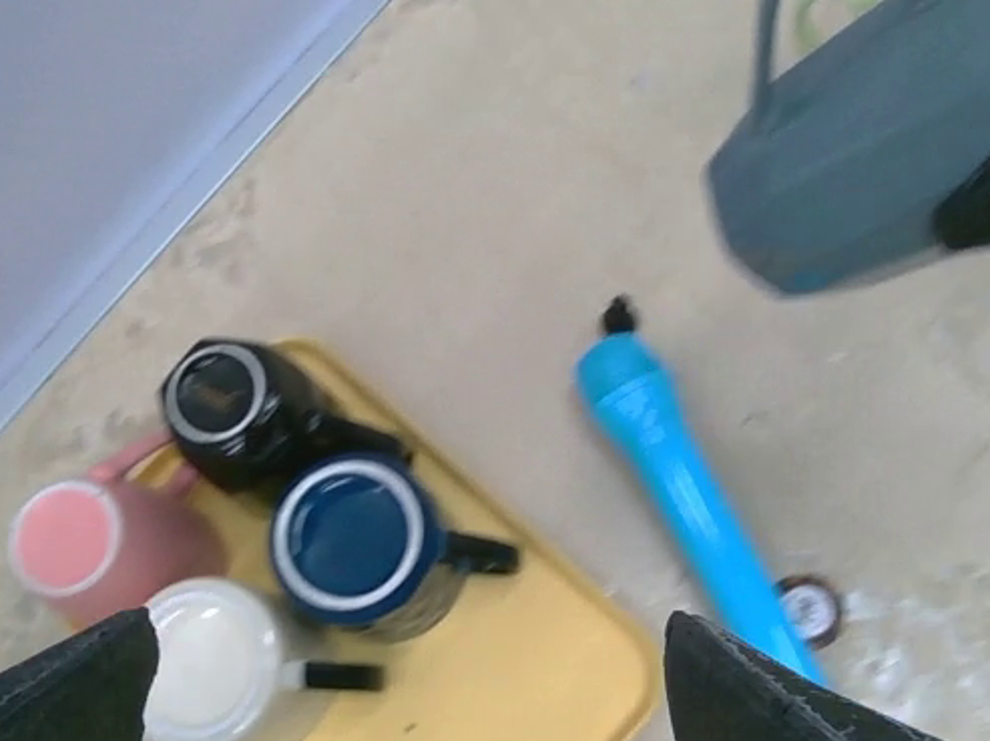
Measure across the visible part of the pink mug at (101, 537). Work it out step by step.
Actual size ≈ 9.3 cm
Edges: (15, 572), (187, 504)
Apparent size = sqrt((187 - 15)^2 + (572 - 504)^2) = 185 px
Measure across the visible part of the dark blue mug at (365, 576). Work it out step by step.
Actual size ≈ 7.6 cm
Edges: (330, 625), (428, 493)
Apparent size = sqrt((428 - 330)^2 + (625 - 493)^2) = 164 px
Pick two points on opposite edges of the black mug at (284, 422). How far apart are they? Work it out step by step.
Actual size ≈ 6.8 cm
Edges: (234, 492), (314, 382)
Apparent size = sqrt((314 - 234)^2 + (492 - 382)^2) = 136 px
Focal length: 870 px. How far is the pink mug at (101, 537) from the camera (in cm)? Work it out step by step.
Depth = focal length * actual size / apparent size = 870 * 9.3 / 185 = 43.7 cm
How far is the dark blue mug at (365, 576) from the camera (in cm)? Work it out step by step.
Depth = focal length * actual size / apparent size = 870 * 7.6 / 164 = 40.3 cm
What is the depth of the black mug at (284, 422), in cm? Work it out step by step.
Depth = focal length * actual size / apparent size = 870 * 6.8 / 136 = 43.5 cm
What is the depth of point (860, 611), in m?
0.45
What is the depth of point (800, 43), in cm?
53.0
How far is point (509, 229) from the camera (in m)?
0.53
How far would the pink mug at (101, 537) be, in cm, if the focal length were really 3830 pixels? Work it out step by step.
Depth = focal length * actual size / apparent size = 3830 * 9.3 / 185 = 192.5 cm
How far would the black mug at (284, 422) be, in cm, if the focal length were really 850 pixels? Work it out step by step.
Depth = focal length * actual size / apparent size = 850 * 6.8 / 136 = 42.5 cm
